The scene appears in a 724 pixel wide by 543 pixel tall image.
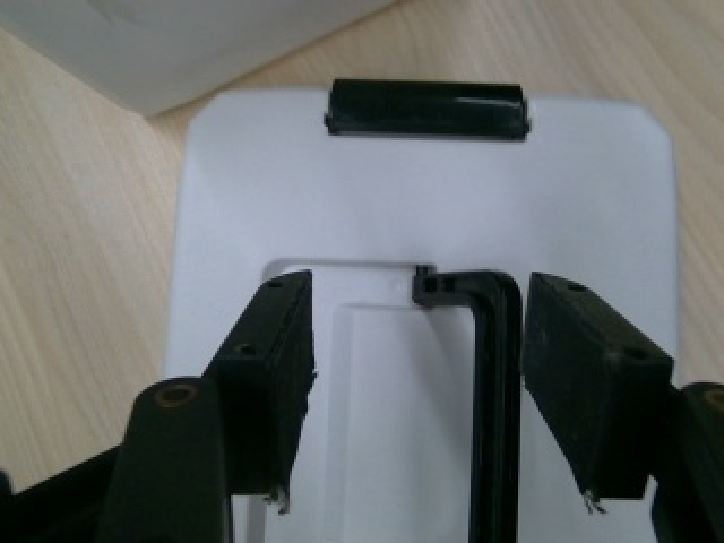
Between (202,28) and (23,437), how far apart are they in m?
0.172

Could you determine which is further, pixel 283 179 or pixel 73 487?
pixel 283 179

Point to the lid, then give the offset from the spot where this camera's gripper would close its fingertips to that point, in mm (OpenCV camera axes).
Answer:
(401, 193), offset (3, -33, 58)

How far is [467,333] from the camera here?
16.6cm

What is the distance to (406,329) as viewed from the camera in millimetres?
169

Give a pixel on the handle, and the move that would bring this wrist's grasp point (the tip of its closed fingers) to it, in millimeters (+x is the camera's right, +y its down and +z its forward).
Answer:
[494, 383], offset (21, 20, 5)

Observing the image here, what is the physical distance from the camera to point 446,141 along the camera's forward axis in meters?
0.170

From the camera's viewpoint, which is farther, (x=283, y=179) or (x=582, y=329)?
(x=283, y=179)

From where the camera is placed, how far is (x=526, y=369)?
10.5 centimetres

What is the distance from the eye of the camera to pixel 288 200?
172 mm

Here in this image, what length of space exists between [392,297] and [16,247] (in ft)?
0.515

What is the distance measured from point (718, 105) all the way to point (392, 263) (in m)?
0.150

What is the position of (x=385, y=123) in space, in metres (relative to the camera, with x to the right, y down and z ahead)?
(0.008, -0.051, 0.169)

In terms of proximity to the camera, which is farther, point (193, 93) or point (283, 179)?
point (193, 93)

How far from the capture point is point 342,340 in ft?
0.557

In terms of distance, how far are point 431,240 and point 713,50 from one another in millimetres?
145

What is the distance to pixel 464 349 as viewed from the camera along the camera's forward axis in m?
0.166

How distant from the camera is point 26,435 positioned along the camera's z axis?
0.649 ft

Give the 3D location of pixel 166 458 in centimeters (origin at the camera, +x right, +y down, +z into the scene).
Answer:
(-2.3, 2.2, 5.7)
